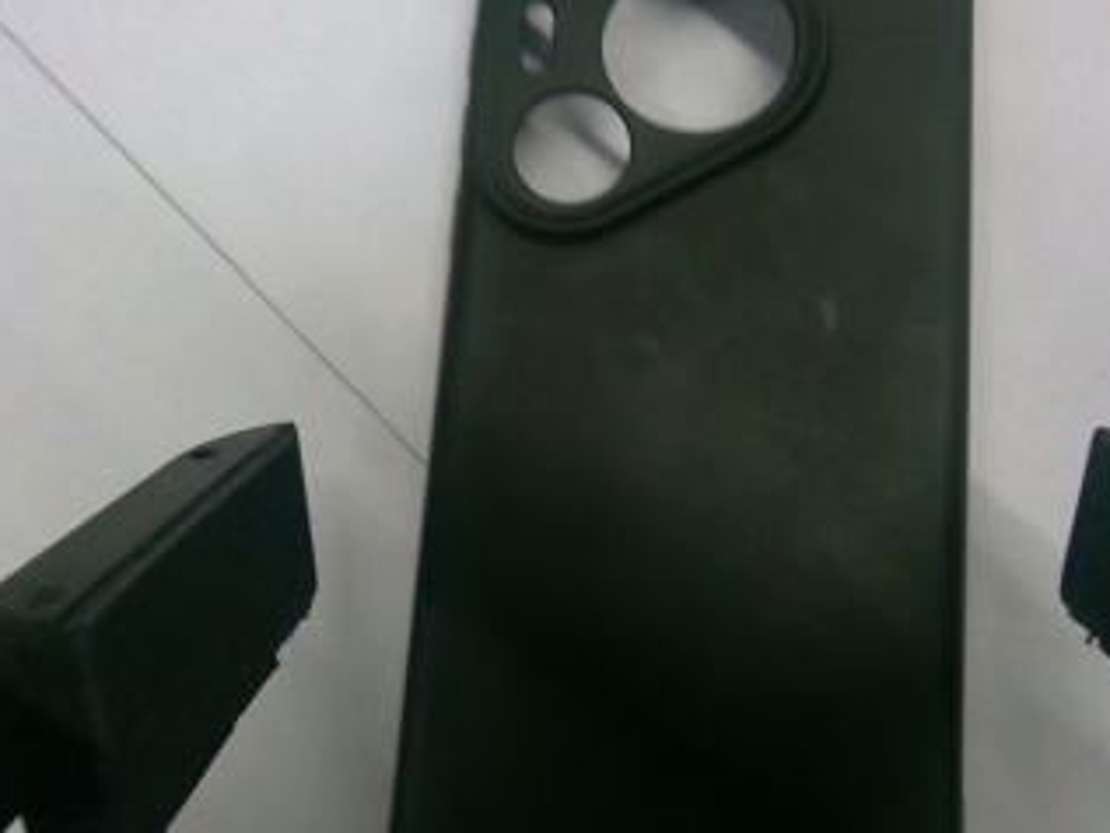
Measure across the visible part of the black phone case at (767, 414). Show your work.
Physical size ≈ 7.8 cm
Edge pixels: (435, 409), (964, 417)
Apparent size = √((964 − 435)² + (417 − 409)²) = 529 px
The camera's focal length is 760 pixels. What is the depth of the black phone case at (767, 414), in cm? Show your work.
Depth = focal length × physical size ÷ apparent size = 760 × 7.8 ÷ 529 = 11.2 cm
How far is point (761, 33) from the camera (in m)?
0.125
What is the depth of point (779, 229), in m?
0.114
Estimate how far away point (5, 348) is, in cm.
12.7
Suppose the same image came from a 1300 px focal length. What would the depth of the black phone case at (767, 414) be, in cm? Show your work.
Depth = focal length × physical size ÷ apparent size = 1300 × 7.8 ÷ 529 = 19.2 cm
